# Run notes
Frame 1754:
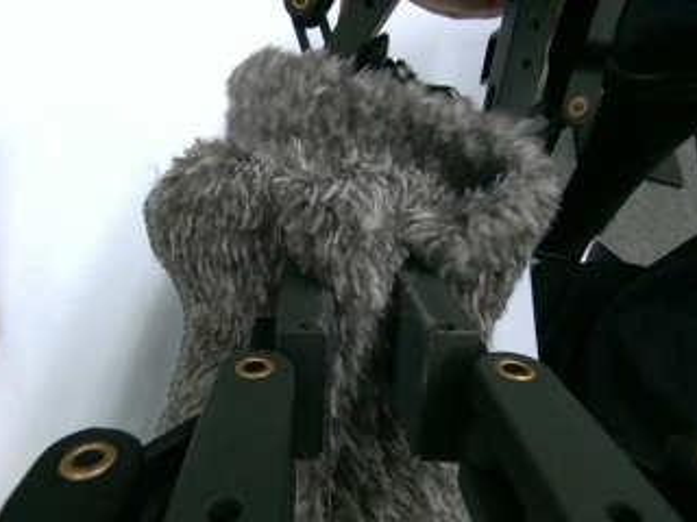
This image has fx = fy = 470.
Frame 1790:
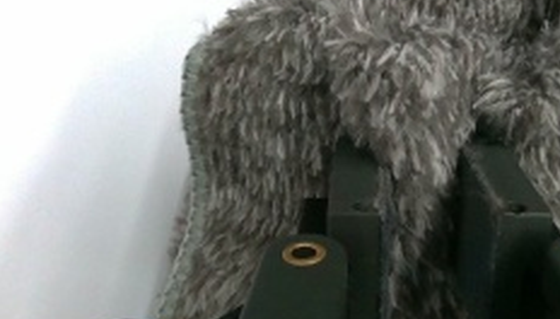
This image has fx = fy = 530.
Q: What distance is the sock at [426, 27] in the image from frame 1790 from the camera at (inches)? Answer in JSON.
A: {"estimate_in": 3.8}
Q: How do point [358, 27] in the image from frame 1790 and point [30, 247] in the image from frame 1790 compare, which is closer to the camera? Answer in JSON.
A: {"estimate": "point [358, 27] in the image from frame 1790"}
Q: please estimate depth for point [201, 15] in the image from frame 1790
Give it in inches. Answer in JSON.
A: {"estimate_in": 8.3}
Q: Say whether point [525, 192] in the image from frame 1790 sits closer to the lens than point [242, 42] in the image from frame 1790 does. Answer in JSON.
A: {"estimate": true}
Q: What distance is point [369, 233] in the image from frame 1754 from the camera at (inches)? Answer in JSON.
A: {"estimate_in": 3.6}
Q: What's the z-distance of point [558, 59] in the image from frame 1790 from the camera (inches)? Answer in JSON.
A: {"estimate_in": 3.5}
